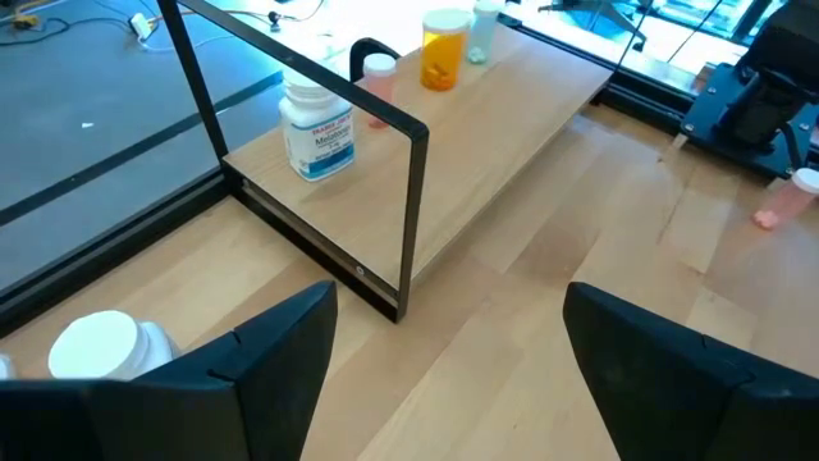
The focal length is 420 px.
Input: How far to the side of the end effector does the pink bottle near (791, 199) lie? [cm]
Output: Maybe 34.7 centimetres right.
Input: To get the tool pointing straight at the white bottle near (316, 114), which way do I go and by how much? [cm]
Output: About 8.0 centimetres left and 3.5 centimetres up.
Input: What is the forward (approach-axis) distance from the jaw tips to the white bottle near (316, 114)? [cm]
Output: Roughly 21.0 centimetres.
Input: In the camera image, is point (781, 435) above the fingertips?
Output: No.
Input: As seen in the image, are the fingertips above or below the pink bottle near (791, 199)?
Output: In the image, the fingertips are below the pink bottle near (791, 199).
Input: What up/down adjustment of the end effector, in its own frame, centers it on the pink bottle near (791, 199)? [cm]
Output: The gripper should go 4.6 centimetres down.
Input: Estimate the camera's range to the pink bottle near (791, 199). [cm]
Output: Depth: 38.8 centimetres.
